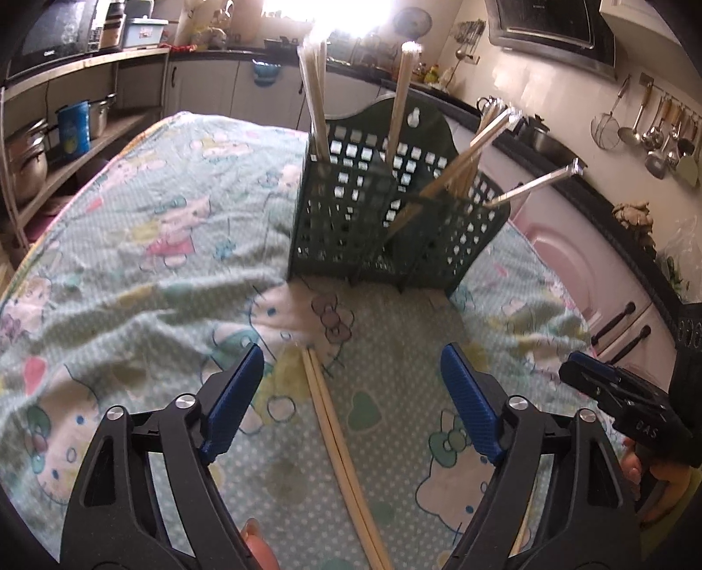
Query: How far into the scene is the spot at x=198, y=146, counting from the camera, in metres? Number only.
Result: 0.356
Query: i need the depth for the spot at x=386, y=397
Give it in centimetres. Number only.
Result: 17.3
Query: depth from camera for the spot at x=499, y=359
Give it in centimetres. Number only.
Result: 22.9
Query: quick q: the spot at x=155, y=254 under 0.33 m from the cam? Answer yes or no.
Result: yes
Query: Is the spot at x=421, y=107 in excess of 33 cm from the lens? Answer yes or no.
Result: no
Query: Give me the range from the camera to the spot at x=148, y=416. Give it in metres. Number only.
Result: 0.062
